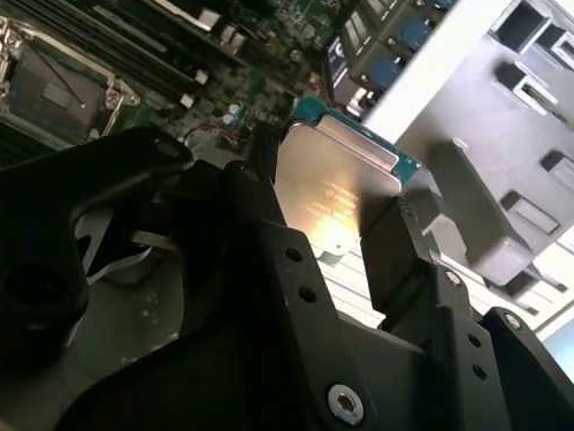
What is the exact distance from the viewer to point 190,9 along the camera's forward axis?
0.776 feet

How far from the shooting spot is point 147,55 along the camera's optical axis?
0.31 metres

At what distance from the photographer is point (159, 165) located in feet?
0.33

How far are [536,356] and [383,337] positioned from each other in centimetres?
3.9

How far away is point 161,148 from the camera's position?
10.6cm

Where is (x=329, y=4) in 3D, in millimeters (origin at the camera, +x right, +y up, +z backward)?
(28, 140, -296)

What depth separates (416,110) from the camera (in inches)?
6.99

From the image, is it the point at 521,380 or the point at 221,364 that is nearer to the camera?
the point at 221,364

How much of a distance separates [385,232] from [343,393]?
8.4 cm

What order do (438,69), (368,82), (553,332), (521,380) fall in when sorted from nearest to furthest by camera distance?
(521,380)
(438,69)
(368,82)
(553,332)

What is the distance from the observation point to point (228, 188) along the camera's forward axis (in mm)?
110

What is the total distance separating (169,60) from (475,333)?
28.1 cm

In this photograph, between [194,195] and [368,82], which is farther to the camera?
[368,82]

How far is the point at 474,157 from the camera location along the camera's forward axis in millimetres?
370

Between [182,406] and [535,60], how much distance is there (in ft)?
1.18

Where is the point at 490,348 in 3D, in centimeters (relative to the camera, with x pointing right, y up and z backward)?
(4.2, -2.7, -9.1)

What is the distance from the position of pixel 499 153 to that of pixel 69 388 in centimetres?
37.5

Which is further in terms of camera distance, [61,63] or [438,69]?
[61,63]

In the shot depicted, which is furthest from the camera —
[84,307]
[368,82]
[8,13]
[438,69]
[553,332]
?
[553,332]

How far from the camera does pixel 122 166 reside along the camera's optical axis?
0.10m

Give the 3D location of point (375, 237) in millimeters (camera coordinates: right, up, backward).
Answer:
(29, -7, -147)

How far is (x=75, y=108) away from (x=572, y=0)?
1.223 ft

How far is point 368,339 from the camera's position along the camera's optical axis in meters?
0.09
